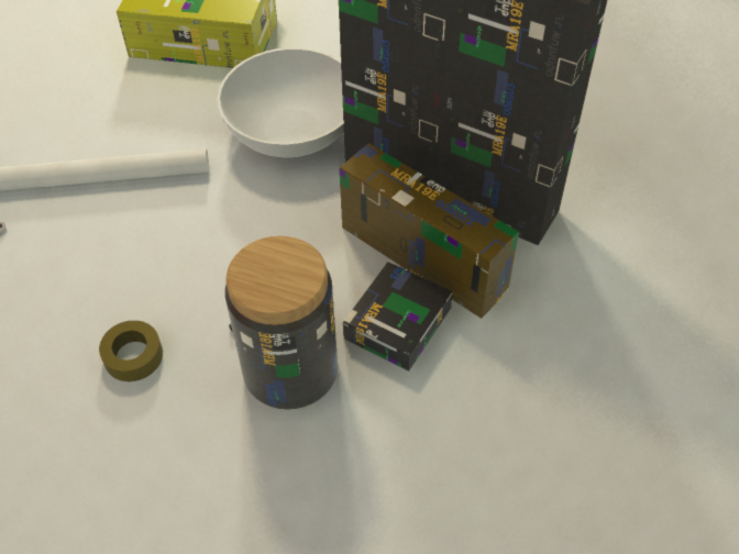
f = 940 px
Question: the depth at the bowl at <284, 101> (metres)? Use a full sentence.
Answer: The bowl at <284, 101> lies at roughly 1.055 meters from the camera.

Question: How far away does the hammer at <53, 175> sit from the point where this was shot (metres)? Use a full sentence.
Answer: Along the camera's viewing axis, the hammer at <53, 175> is 0.970 meters out.

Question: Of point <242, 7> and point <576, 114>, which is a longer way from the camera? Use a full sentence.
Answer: From the camera's viewpoint, the farther of point <242, 7> and point <576, 114> is point <242, 7>.

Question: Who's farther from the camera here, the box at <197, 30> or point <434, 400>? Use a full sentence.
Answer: Of the box at <197, 30> and point <434, 400>, the one sitting further away is the box at <197, 30>.

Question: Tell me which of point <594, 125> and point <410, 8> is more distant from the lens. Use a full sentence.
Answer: Looking at point <594, 125> and point <410, 8>, the one further back is point <594, 125>.

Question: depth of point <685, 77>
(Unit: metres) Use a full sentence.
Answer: The distance from the camera to point <685, 77> comes out to 1.078 meters.

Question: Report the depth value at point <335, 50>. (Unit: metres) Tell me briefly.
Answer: Point <335, 50> lies at roughly 1.118 meters from the camera.

